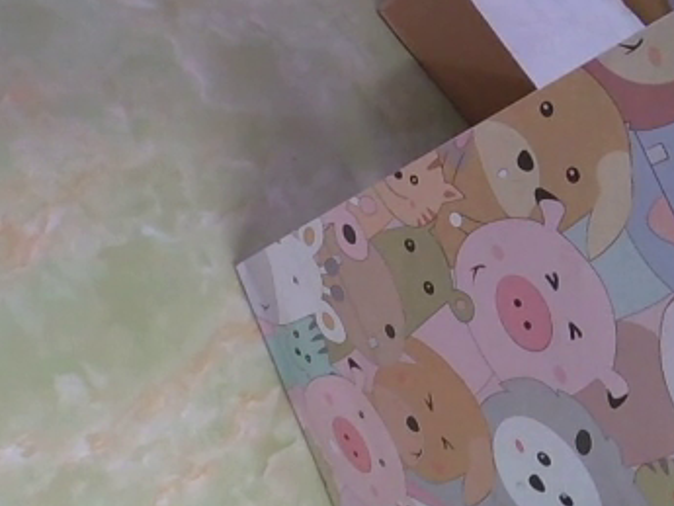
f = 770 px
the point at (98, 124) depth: 370 millimeters
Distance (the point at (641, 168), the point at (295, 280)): 169 millimeters
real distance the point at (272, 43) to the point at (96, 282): 190 millimeters
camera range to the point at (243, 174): 415 millimeters
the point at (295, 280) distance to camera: 358 millimeters
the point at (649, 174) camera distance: 229 millimeters
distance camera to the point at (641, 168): 230 millimeters
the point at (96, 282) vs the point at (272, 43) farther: the point at (272, 43)
